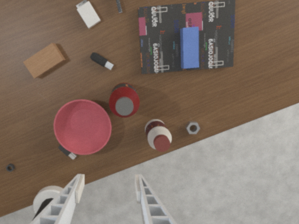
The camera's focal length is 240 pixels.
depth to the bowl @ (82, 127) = 50.9 centimetres
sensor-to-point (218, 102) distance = 53.5 centimetres
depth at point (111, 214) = 153.7 centimetres
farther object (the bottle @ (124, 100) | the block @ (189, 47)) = The block
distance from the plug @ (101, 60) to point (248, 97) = 32.4 centimetres
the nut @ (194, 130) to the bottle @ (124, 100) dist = 21.0 centimetres
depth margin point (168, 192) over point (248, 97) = 100.2 centimetres
